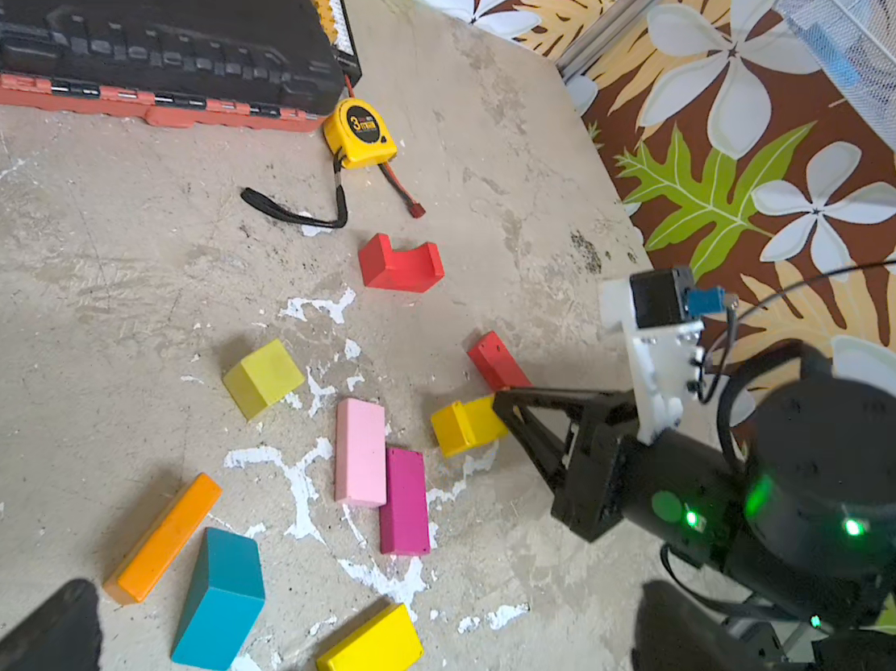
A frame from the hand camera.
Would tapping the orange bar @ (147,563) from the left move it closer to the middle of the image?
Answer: yes
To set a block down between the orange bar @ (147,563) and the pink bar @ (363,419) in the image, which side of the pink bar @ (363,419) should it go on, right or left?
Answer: left
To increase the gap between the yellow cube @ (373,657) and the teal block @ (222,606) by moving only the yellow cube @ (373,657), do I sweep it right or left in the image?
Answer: right
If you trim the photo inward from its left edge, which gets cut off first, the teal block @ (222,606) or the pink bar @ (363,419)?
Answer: the teal block
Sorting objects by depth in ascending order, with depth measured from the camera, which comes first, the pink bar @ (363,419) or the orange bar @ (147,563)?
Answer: the orange bar
